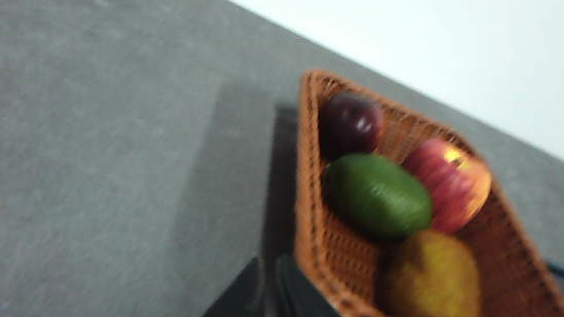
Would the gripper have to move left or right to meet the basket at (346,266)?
right

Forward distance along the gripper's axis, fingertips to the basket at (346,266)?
about 168 mm

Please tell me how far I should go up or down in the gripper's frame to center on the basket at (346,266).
110 mm down

